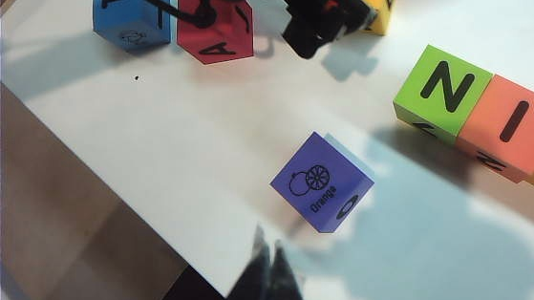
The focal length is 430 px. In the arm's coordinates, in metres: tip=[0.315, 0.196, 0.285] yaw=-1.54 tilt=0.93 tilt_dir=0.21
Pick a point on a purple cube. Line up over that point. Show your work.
Purple cube: at (319, 182)
Going straight down, the gripper lands at: (382, 255)
Offset right in the image ~ -0.040 m
Offset up in the image ~ 0.049 m
Image right, in the arm's axes = (cos(yaw), sin(yaw)) = (cos(-1.54), sin(-1.54)) = (0.031, -1.000)
Image up, in the arm's axes = (-sin(yaw), cos(yaw)) = (1.000, 0.031)
Move = offset right * image right + offset up * image up = -0.040 * (0.031, -1.000) + 0.049 * (1.000, 0.031) = (0.048, 0.042) m
New position = tip + move = (0.315, 0.196) + (0.048, 0.042) = (0.363, 0.238) m
Length of the move = sqrt(0.048**2 + 0.042**2) = 0.064 m
Already lined up (within 0.02 m)? 0.064 >= 0.02, so no
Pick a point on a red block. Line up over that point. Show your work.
Red block: at (225, 40)
Going straight down, the gripper lands at: (382, 255)
Offset right in the image ~ -0.127 m
Offset up in the image ~ 0.174 m
Image right, in the arm's axes = (cos(yaw), sin(yaw)) = (cos(-1.54), sin(-1.54)) = (0.031, -1.000)
Image up, in the arm's axes = (-sin(yaw), cos(yaw)) = (1.000, 0.031)
Move = offset right * image right + offset up * image up = -0.127 * (0.031, -1.000) + 0.174 * (1.000, 0.031) = (0.170, 0.132) m
New position = tip + move = (0.315, 0.196) + (0.170, 0.132) = (0.485, 0.328) m
Length of the move = sqrt(0.170**2 + 0.132**2) = 0.215 m
Already lined up (within 0.02 m)? 0.215 >= 0.02, so no
